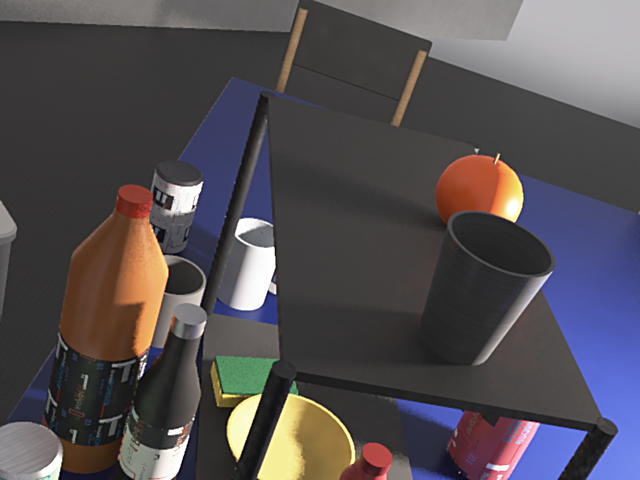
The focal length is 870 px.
Compute the depth of point (343, 206) in camera coordinates.

81.3 centimeters from the camera.

Compute the depth of the can near (174, 203) in camera coordinates.

118.5 centimeters from the camera.

Compute the depth of the bowl near (297, 441) in camera coordinates.

98.9 centimeters from the camera.

Compute the depth of the mug near (248, 265) in camera coordinates.

114.3 centimeters from the camera.

Compute the depth of point (382, 400) in camera coordinates.

109.8 centimeters from the camera.

Compute the depth of point (587, 164) in camera coordinates.

456.1 centimeters from the camera.

Tell me the depth offset from the bottle near (105, 334) to point (199, 463).

Something like 14.1 centimeters.

